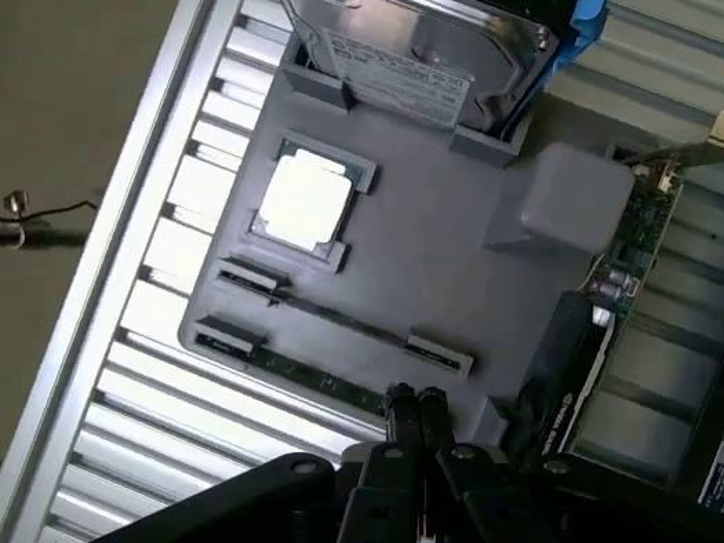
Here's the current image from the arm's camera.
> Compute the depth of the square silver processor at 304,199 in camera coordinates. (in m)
The z-distance from the camera to the square silver processor at 304,199 is 0.293 meters.
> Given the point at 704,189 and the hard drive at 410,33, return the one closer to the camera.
From the camera's viewpoint, the closer of the point at 704,189 and the hard drive at 410,33 is the hard drive at 410,33.
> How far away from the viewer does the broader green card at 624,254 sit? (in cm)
The estimated depth of the broader green card at 624,254 from the camera is 23.0 centimeters.
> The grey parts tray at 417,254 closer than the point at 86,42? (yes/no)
yes
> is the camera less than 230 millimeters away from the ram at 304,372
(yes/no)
no
